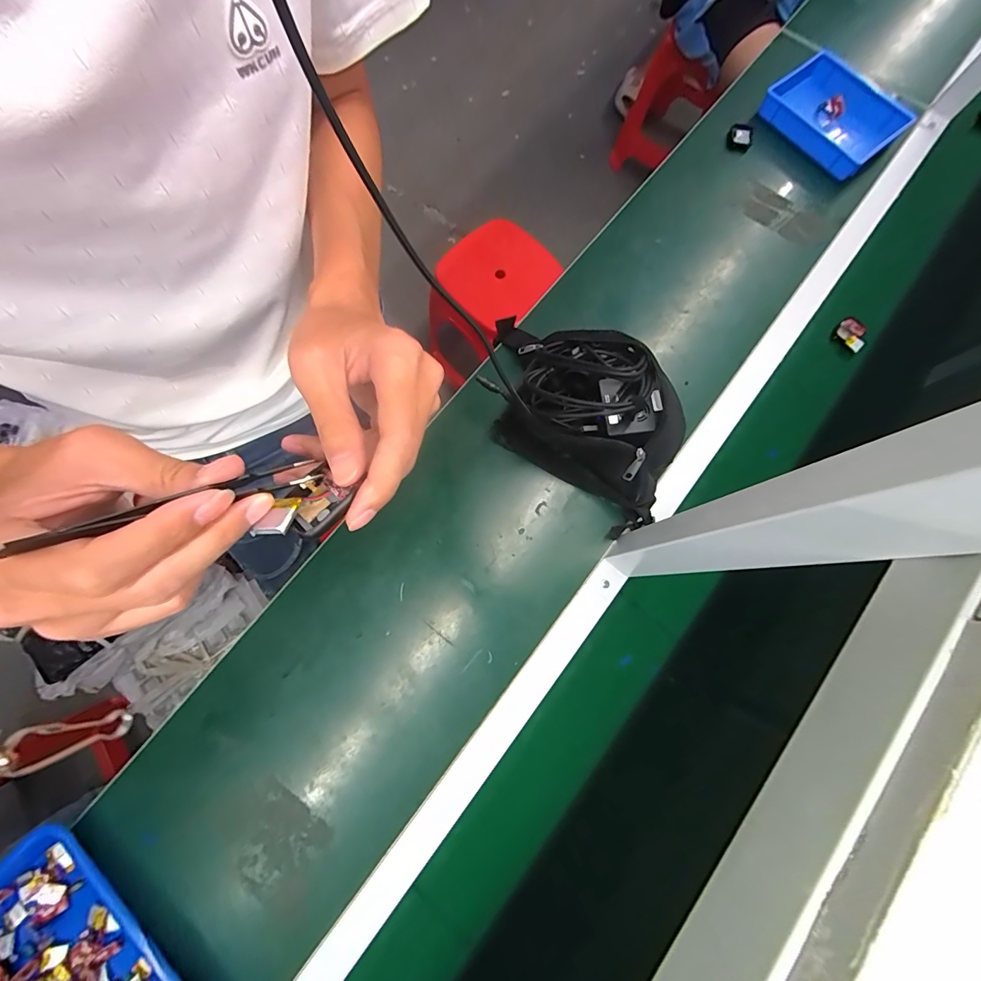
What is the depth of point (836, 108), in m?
0.692
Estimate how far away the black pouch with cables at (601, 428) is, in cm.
53.9
